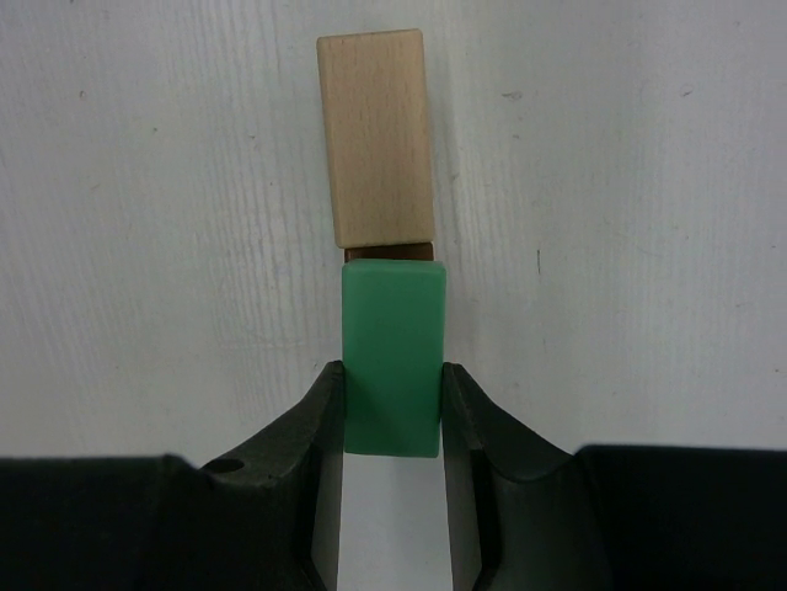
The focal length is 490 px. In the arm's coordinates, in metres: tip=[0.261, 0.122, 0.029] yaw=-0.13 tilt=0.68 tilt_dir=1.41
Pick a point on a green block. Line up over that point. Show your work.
Green block: pixel (391, 298)
Going straight down, the gripper lands at: (398, 361)
Offset right in the image ≈ -0.003 m
Offset up in the image ≈ 0.022 m
Image right, in the arm's axes = (cos(yaw), sin(yaw)) = (cos(-0.13), sin(-0.13)) = (0.992, -0.130)
Image up, in the arm's axes = (-sin(yaw), cos(yaw)) = (0.130, 0.992)
Move = offset right × image right + offset up × image up = -0.003 × (0.992, -0.130) + 0.022 × (0.130, 0.992) = (0.000, 0.022) m
Goal = tip + move = (0.261, 0.122) + (0.000, 0.022) = (0.261, 0.144) m
Distance to move = √(0.000² + 0.022²) = 0.022 m
Lined up to begin with (within 0.02 m)? 0.022 ≥ 0.02, so no
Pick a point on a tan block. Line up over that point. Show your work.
Tan block: pixel (373, 74)
Going straight down, the gripper lands at: (398, 361)
Offset right in the image ≈ -0.007 m
Offset up in the image ≈ 0.083 m
Image right, in the arm's axes = (cos(yaw), sin(yaw)) = (cos(-0.13), sin(-0.13)) = (0.992, -0.130)
Image up, in the arm's axes = (-sin(yaw), cos(yaw)) = (0.130, 0.992)
Move = offset right × image right + offset up × image up = -0.007 × (0.992, -0.130) + 0.083 × (0.130, 0.992) = (0.004, 0.083) m
Goal = tip + move = (0.261, 0.122) + (0.004, 0.083) = (0.265, 0.205) m
Distance to move = √(0.004² + 0.083²) = 0.083 m
Lined up to begin with (within 0.02 m)? 0.083 ≥ 0.02, so no
